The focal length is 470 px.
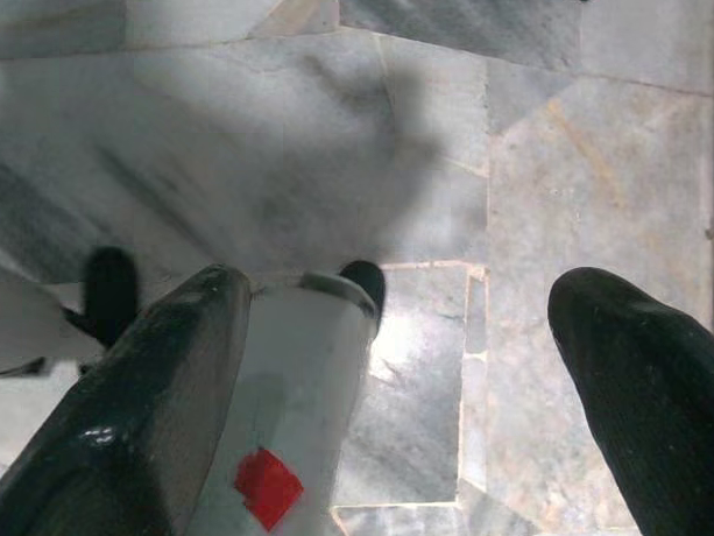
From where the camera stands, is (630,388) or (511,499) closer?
(630,388)

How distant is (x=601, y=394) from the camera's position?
0.273 ft

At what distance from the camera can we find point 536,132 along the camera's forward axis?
620 mm

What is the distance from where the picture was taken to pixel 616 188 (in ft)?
2.024

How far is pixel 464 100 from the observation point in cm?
62.3

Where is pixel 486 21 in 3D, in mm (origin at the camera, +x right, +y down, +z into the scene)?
(169, -323, 618)

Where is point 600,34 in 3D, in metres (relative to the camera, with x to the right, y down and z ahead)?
(0.315, -0.303, 0.612)

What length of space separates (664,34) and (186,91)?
630 millimetres

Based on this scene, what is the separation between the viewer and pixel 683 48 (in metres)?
0.608

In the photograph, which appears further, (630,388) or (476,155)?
(476,155)

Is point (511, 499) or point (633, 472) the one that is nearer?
point (633, 472)

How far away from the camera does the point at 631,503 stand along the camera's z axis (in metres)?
0.076

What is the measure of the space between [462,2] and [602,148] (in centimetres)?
26.4

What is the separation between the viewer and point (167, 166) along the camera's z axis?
0.643 meters

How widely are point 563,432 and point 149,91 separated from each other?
0.717 m

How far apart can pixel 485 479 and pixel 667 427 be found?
645 mm

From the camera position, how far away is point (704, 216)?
2.010 ft

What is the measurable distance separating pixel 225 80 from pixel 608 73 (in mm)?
505

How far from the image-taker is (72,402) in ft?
0.199

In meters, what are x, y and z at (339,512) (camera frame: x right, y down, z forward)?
(-0.024, 0.331, 0.653)

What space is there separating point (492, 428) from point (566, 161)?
36.4 centimetres
